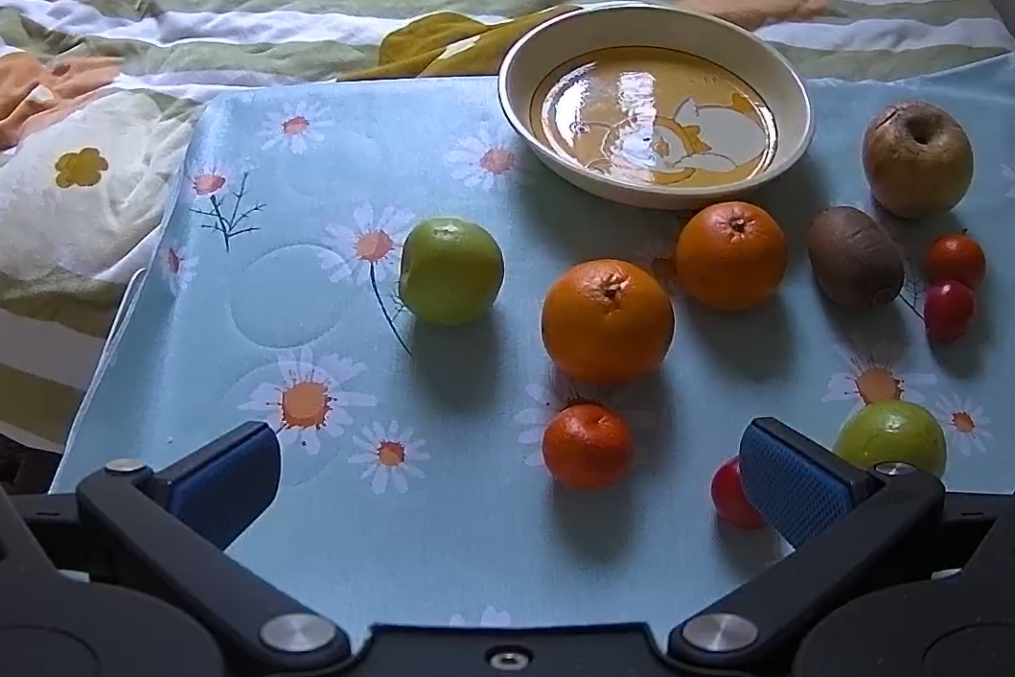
If this photo were rotated 90 degrees clockwise, would the orange at column 608, row 320 be below or above the green fruit at column 453, row 264?
a. above
b. below
b
If a push sent the orange at column 608, row 320 sliding away from the green fruit at column 453, row 264, which direction would it head from the camera's viewpoint, right or left?
a. left
b. right
b
